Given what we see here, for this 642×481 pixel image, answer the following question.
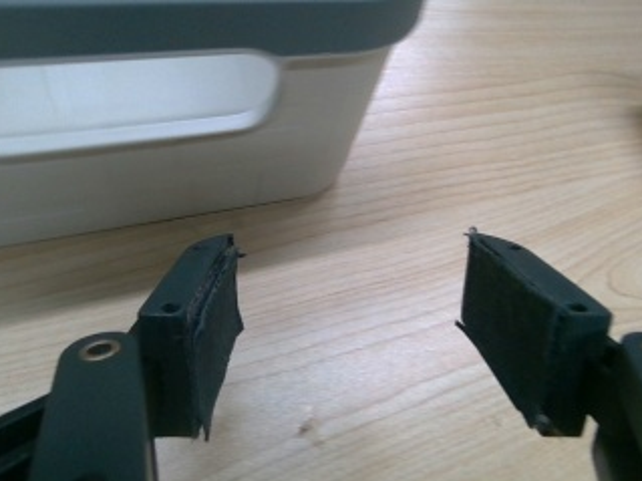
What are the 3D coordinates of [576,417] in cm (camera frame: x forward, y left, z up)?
(7.5, -4.3, -3.0)

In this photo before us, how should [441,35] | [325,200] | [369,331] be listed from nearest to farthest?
[369,331], [325,200], [441,35]

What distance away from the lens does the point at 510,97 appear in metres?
0.260

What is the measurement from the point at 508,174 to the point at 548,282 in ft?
0.515

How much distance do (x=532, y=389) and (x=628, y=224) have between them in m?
0.180

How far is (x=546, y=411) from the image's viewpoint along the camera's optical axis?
0.246 ft

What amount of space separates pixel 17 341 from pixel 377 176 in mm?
153

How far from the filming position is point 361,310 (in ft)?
0.532

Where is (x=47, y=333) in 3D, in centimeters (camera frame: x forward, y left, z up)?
(13.7, 8.9, -3.0)

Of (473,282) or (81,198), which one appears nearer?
(473,282)

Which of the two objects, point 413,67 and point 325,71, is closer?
point 325,71

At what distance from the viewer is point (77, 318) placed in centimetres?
14.1

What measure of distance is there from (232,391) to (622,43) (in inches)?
14.49

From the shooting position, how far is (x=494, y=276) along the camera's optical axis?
9.0 centimetres

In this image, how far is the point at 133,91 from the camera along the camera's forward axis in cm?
21.3

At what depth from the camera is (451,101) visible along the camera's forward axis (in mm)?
248

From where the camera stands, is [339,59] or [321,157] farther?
[321,157]

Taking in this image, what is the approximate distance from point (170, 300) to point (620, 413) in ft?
0.234

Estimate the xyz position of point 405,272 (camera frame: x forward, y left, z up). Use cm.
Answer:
(17.5, -3.3, -1.3)

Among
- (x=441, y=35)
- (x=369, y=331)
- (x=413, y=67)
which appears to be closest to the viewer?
(x=369, y=331)

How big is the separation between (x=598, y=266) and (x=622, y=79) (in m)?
0.175

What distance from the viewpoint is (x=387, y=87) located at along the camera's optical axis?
245 millimetres

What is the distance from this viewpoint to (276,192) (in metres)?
0.177
